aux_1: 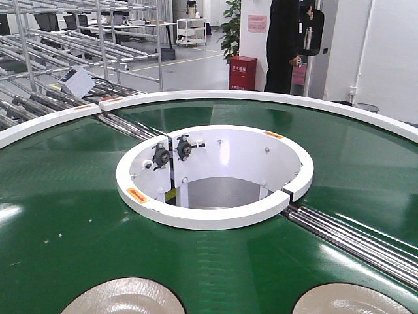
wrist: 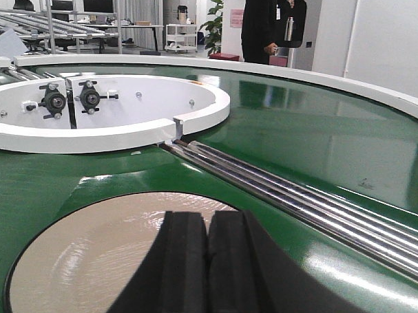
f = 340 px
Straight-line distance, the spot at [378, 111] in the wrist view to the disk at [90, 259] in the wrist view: 862 mm.
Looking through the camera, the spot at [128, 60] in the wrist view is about 1518 mm away.
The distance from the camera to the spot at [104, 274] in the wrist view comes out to 313 mm.
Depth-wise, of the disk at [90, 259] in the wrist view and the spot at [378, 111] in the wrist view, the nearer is the disk at [90, 259] in the wrist view.
